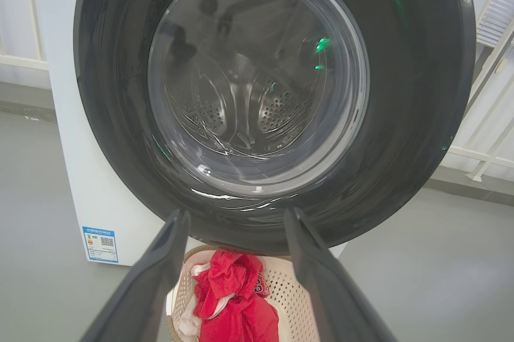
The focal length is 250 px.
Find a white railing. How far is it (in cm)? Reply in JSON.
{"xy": [19, 63], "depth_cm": 109.4}
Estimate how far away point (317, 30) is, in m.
0.347
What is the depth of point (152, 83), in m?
0.388
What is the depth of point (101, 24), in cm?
30.5
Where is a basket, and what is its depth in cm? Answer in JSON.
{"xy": [289, 298], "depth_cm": 59.1}
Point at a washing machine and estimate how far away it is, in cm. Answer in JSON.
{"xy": [249, 106], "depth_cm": 43.0}
